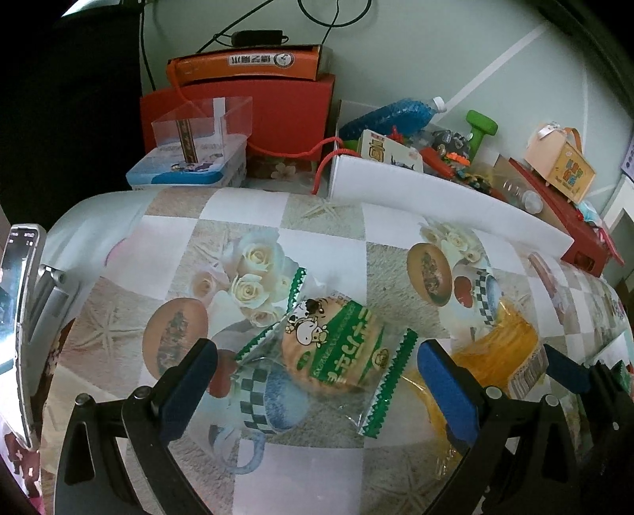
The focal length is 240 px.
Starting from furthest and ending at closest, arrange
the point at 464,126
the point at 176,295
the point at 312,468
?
the point at 464,126
the point at 176,295
the point at 312,468

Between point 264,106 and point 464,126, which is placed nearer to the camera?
point 264,106

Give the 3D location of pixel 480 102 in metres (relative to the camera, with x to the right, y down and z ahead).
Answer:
(0.362, -0.374, 0.343)

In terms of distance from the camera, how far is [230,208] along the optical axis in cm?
17.5

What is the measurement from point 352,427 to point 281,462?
40mm

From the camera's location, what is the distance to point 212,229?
0.538 feet

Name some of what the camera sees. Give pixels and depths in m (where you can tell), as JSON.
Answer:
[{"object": "green dumbbell", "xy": [482, 130], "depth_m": 0.352}, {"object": "patterned tablecloth", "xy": [317, 233], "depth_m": 0.171}, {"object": "white foam board", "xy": [436, 202], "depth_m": 0.223}, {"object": "green-and-white cracker packet", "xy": [333, 349], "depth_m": 0.109}, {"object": "phone", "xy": [20, 317]}, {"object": "orange translucent packet", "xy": [499, 349], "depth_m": 0.098}]

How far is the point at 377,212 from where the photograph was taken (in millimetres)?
195

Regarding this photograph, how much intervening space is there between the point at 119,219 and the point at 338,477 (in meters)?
0.265

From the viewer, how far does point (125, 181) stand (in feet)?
0.857

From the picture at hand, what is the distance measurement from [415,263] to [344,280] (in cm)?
5.8

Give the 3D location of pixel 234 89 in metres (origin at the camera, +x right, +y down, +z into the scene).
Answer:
(-0.109, -0.246, 0.246)

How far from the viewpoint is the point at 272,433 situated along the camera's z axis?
0.099 m

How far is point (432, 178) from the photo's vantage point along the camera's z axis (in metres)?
0.211

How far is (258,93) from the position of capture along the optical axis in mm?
251

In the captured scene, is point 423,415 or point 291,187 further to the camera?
point 291,187

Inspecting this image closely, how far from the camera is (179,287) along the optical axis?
0.453 feet

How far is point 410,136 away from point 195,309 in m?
0.445
